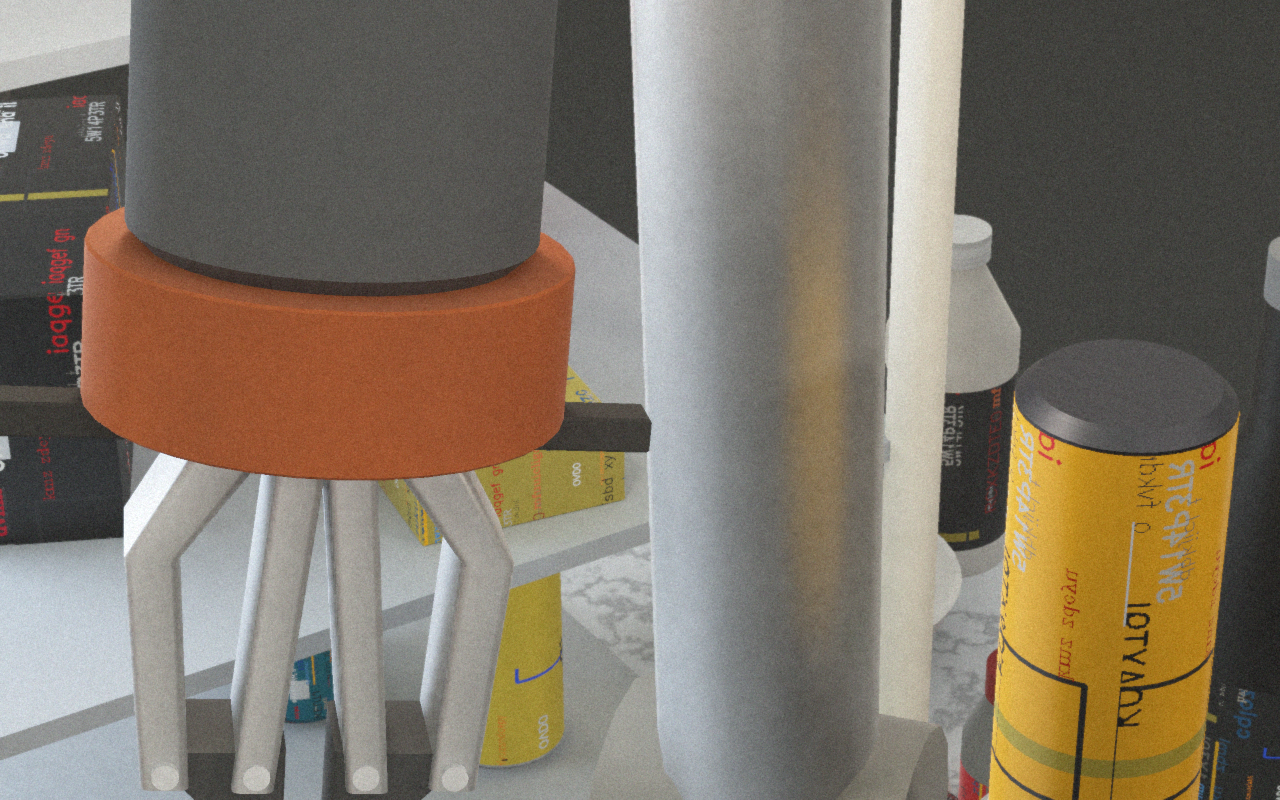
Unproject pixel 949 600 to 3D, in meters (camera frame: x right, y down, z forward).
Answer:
(0.135, 0.087, 1.238)

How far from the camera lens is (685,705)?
2.612 feet

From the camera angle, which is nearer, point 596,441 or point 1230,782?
point 596,441

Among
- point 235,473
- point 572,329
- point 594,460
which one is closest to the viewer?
point 235,473

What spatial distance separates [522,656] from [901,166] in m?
0.31

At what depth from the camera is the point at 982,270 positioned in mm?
1275

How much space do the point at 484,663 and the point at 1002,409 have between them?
0.84 metres

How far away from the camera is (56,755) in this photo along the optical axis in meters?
1.20

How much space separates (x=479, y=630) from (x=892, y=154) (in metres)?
3.18

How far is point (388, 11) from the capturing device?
1.374ft

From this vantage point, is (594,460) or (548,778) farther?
(548,778)

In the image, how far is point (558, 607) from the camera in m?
1.16

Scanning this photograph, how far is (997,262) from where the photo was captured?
3339 mm

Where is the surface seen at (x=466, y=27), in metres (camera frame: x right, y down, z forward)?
(-0.026, -0.056, 0.425)

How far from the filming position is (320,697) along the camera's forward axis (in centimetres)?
120.3

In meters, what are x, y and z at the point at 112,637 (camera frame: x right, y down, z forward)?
(-0.166, 0.075, 0.894)

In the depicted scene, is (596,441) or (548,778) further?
(548,778)

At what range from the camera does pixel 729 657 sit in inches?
30.55

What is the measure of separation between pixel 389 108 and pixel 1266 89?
3.50 meters

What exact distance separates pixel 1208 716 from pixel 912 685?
110mm

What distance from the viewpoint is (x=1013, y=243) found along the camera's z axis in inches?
133.21

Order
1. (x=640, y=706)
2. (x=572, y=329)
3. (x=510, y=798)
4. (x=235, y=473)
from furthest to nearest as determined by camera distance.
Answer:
(x=510, y=798), (x=572, y=329), (x=640, y=706), (x=235, y=473)

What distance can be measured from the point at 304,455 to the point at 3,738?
449 mm
